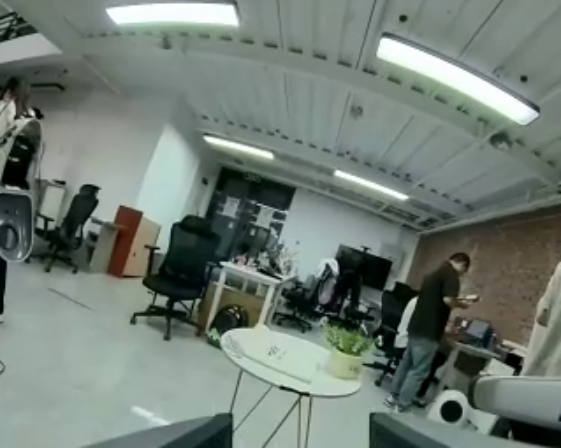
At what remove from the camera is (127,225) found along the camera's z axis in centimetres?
351.1

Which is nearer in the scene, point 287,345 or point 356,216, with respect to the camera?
point 287,345

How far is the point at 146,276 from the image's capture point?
7.284 feet

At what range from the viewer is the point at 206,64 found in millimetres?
2952

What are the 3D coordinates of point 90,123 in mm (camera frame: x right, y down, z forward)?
(-2971, -1682, 3806)

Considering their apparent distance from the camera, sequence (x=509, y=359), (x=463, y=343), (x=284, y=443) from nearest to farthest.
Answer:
(x=284, y=443)
(x=509, y=359)
(x=463, y=343)

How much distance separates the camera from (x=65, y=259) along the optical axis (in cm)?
303.6

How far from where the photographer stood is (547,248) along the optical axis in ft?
6.365

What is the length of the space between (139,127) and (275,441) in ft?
13.849

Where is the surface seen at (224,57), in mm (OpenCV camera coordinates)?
(-543, -1598, 2426)

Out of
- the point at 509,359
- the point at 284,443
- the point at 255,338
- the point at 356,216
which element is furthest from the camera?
the point at 356,216

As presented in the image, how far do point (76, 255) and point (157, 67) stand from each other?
264.4cm

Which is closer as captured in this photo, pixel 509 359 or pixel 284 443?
pixel 284 443

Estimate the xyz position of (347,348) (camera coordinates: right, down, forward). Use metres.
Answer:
(0.209, 0.388, 0.751)

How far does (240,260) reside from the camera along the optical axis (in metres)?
2.731

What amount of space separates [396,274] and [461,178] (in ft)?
6.924

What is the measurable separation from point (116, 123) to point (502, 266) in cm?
562.9

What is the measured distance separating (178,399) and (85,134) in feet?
14.078

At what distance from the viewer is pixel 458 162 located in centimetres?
292.2

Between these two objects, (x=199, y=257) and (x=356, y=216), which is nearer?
(x=199, y=257)

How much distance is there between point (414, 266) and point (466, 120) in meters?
3.672

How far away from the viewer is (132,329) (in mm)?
1974

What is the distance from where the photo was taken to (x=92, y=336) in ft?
5.274
